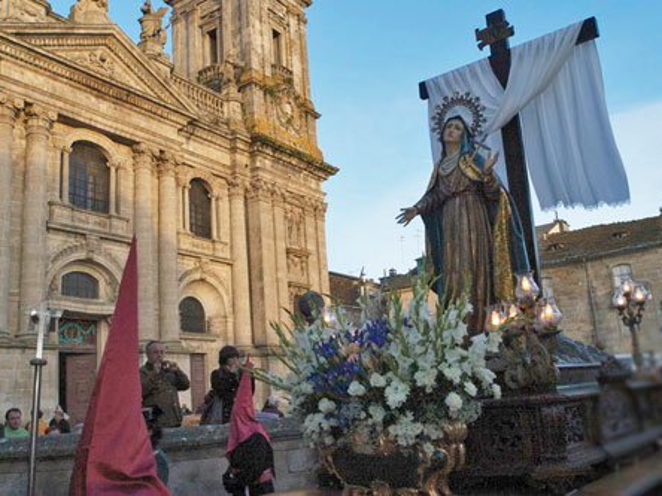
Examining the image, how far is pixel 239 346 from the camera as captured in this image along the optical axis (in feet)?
70.1

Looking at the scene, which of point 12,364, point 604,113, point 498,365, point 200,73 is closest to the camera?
point 498,365

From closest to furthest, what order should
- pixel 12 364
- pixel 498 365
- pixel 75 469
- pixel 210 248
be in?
1. pixel 75 469
2. pixel 498 365
3. pixel 12 364
4. pixel 210 248

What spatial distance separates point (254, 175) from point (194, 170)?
98.4 inches

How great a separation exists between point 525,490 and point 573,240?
31.3 metres

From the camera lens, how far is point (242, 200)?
23.1m

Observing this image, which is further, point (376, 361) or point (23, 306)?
point (23, 306)

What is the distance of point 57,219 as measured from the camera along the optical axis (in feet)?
56.5

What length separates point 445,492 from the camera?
3388 millimetres

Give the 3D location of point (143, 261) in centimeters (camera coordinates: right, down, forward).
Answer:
(-569, 41, 1886)

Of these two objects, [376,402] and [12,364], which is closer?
[376,402]

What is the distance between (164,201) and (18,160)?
4.64 m

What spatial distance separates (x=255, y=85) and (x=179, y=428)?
20215mm

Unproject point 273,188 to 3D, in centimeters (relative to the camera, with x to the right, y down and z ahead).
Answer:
(-222, -230, 2392)

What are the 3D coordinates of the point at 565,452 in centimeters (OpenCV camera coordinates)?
(155, 135, 409)

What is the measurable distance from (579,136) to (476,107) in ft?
4.91

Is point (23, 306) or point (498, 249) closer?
point (498, 249)

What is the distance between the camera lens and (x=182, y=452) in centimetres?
646

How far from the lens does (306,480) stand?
24.5 ft

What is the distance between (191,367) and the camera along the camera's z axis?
806 inches

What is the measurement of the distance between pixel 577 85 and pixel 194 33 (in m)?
22.6

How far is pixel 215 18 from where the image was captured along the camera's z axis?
2734 cm

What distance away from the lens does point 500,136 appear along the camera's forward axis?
8.88 m
